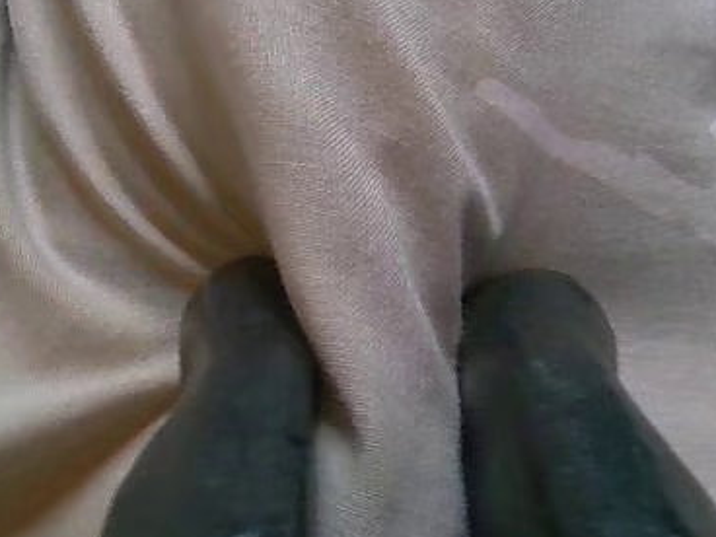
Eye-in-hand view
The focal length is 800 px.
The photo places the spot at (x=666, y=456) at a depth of 6.4 centimeters.
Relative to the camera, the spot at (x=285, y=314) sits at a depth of 7.8 centimeters.
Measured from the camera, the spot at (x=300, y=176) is 7.6 centimeters away.
